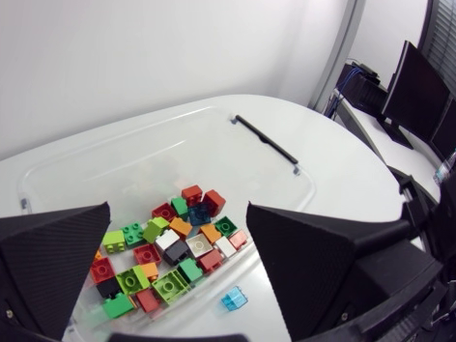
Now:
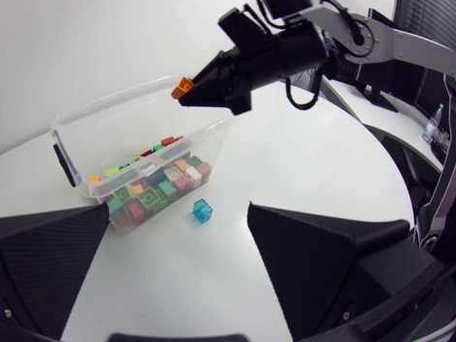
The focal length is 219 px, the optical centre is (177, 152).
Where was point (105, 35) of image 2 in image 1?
[115, 29]
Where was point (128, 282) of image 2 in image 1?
out of view
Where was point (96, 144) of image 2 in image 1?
[91, 205]
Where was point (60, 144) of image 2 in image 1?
hidden
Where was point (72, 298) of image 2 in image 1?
on the gripper
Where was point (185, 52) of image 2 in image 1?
[211, 62]
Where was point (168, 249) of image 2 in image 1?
out of view
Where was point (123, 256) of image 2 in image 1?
out of view
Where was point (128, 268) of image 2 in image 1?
out of view
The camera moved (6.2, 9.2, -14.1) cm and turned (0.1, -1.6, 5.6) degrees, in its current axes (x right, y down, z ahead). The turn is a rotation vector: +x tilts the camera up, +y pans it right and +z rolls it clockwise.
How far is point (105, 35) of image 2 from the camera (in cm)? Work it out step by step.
In image 1: (115, 29)
Lens distortion: too large to triangulate
Estimated depth ≈ 54.3 cm
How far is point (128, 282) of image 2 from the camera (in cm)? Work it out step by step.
In image 1: out of view, so can't triangulate
Estimated depth ≈ 30.4 cm
